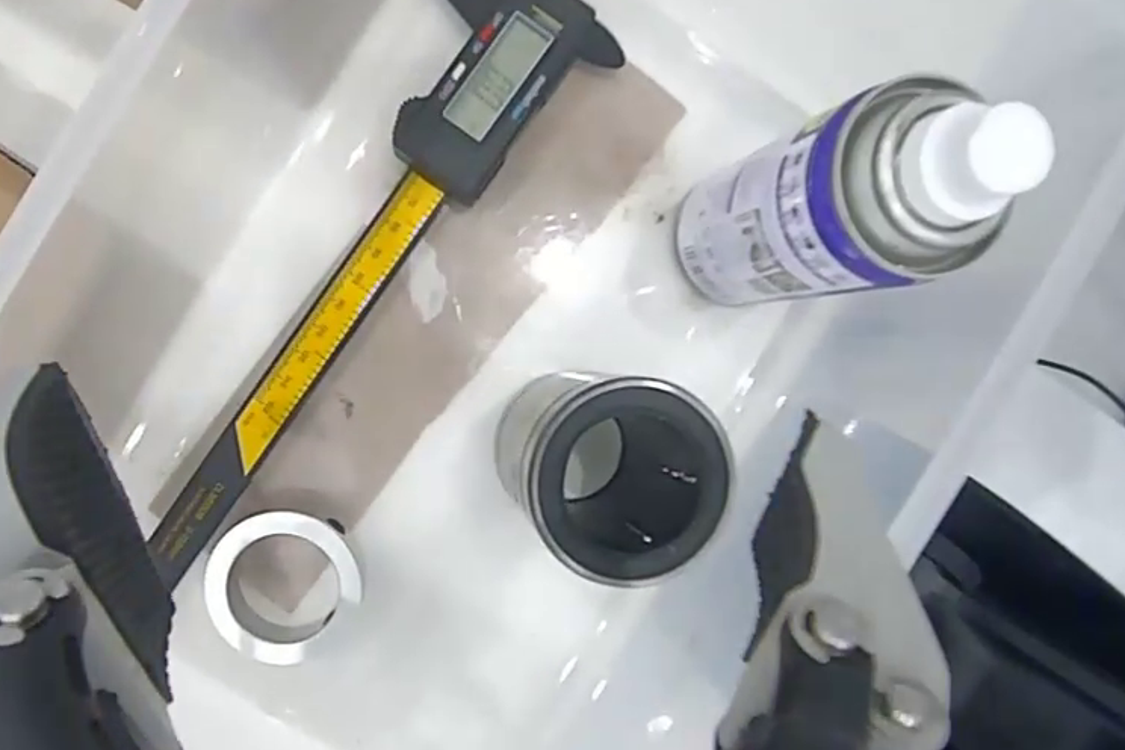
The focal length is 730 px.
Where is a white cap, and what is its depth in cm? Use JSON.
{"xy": [974, 164], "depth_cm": 13.1}
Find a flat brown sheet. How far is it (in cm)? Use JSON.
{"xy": [593, 162], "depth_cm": 24.1}
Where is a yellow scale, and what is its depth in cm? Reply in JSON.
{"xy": [384, 260], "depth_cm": 23.1}
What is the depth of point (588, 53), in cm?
23.1
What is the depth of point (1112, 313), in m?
0.987
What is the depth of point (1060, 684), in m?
0.650
